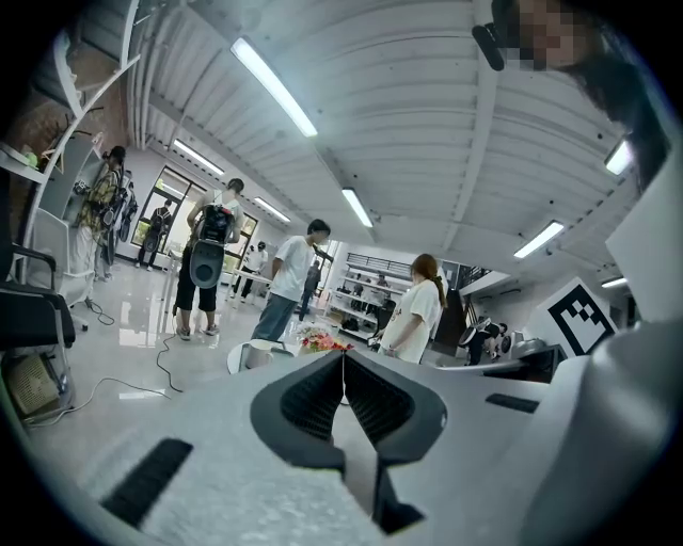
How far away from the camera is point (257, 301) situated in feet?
13.71

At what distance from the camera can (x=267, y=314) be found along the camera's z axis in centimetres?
141.8

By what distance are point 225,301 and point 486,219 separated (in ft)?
17.54

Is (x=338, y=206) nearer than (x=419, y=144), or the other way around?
(x=419, y=144)

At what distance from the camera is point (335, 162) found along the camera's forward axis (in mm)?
2235

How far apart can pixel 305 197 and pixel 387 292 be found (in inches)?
119.92

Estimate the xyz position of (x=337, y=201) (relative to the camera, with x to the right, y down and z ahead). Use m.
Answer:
(-0.087, -1.570, 3.400)

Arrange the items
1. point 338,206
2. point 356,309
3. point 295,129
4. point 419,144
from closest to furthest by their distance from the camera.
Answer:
point 419,144 → point 295,129 → point 338,206 → point 356,309

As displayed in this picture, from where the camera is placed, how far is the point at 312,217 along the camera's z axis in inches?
183.00

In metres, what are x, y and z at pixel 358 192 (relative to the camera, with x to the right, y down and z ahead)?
(0.310, -1.508, 2.872)

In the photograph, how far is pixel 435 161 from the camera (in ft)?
5.38

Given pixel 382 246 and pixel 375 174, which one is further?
pixel 382 246

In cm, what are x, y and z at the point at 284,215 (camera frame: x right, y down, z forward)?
(-163.7, -159.7, 433.1)

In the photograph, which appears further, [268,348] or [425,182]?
[425,182]

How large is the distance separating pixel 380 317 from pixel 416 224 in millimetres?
2181

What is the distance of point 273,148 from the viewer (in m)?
2.19

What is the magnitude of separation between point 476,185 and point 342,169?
202.4 centimetres

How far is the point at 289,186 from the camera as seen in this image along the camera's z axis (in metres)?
3.29

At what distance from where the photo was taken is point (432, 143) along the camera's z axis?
141.3 centimetres

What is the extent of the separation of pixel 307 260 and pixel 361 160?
1706 millimetres

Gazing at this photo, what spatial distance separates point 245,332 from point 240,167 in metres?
3.14

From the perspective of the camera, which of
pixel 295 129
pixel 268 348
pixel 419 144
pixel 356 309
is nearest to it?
pixel 268 348

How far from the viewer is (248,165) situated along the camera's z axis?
274.9 cm
